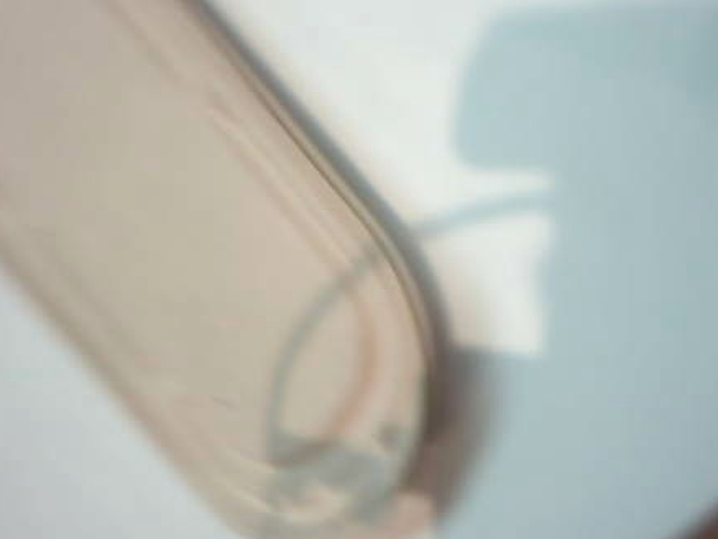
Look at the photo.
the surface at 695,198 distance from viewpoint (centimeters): 13.0
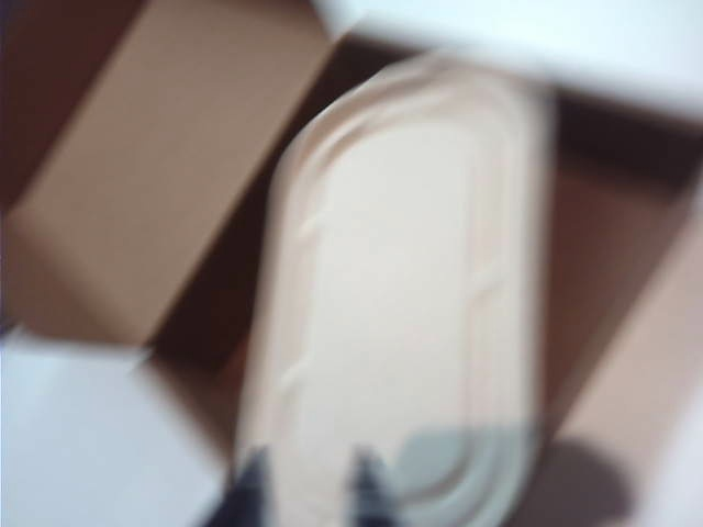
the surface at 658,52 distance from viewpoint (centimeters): 24.1
